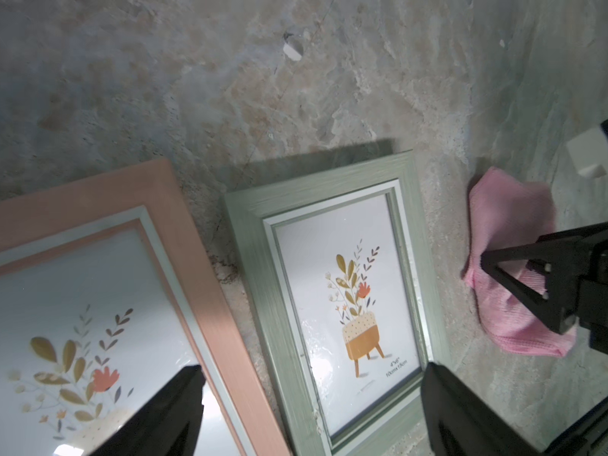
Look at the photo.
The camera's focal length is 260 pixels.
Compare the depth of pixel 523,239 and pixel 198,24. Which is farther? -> Looks like pixel 523,239.
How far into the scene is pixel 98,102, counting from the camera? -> About 13.2 cm from the camera.
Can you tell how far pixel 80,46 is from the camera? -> 12.9 cm.
